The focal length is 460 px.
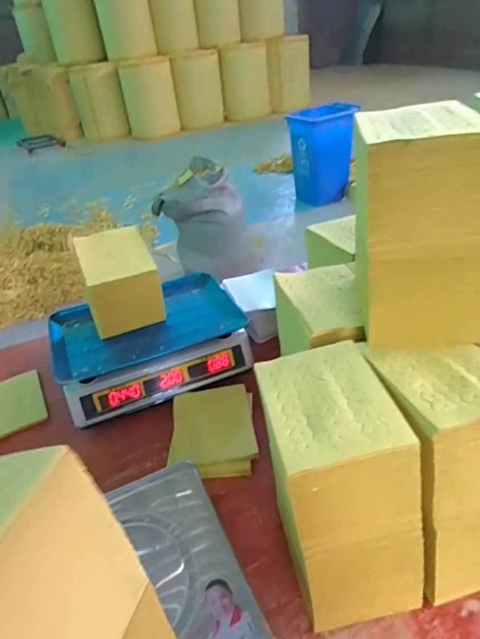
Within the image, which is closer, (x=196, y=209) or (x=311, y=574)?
(x=311, y=574)

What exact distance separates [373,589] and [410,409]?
7.78 inches

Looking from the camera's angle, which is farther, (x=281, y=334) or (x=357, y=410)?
(x=281, y=334)

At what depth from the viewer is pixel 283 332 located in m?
0.713

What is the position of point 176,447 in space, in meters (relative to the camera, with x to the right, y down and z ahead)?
(-0.095, 0.193, 0.686)

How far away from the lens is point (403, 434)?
15.65 inches

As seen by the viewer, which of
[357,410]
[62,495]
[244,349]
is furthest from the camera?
[244,349]

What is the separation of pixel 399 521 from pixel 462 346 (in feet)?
0.641

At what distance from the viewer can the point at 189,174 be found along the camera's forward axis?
2568 millimetres

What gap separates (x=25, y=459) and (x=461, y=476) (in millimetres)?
369

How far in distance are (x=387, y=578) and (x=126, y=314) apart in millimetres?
547

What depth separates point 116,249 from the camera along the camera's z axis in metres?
0.820

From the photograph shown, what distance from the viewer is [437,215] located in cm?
44.5

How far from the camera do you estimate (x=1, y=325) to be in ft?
8.149

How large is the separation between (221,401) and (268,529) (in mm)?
213

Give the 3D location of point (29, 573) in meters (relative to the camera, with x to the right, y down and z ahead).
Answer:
(-0.110, 0.134, 0.240)

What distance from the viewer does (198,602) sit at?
41.6 centimetres

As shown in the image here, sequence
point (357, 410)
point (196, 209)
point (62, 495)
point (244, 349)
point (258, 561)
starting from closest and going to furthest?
point (62, 495)
point (357, 410)
point (258, 561)
point (244, 349)
point (196, 209)

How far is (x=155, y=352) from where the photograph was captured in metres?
0.754

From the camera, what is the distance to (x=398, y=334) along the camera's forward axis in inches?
19.55

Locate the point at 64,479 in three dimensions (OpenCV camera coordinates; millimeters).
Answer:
(-105, 95, 272)

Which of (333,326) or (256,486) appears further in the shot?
(256,486)

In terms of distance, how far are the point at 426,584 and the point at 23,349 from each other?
32.79 inches
